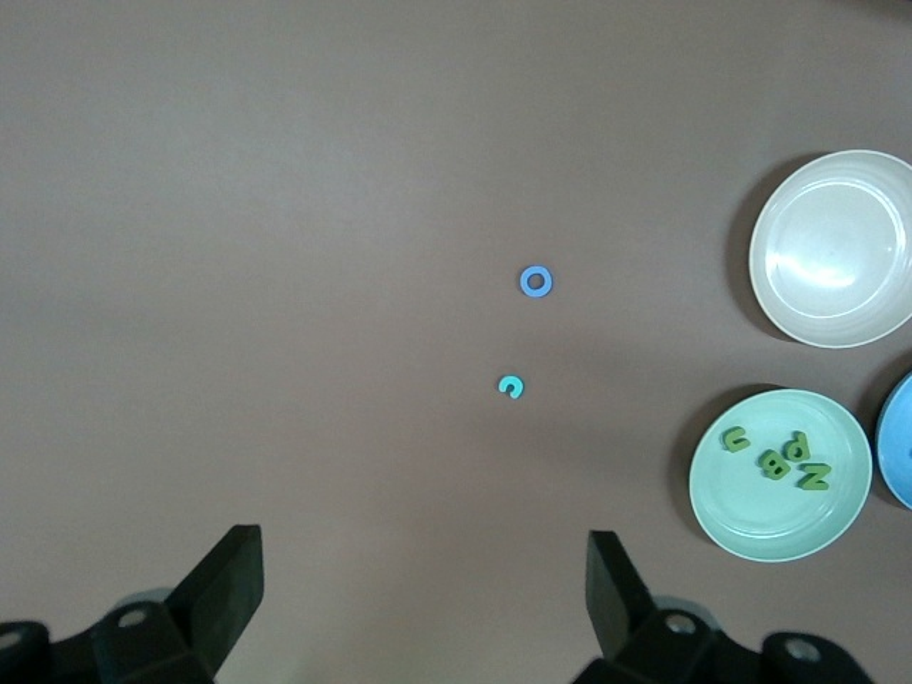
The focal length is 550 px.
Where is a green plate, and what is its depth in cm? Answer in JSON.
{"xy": [780, 488], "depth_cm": 61.6}
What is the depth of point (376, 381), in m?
0.599
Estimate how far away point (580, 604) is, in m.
0.644
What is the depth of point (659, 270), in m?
0.581
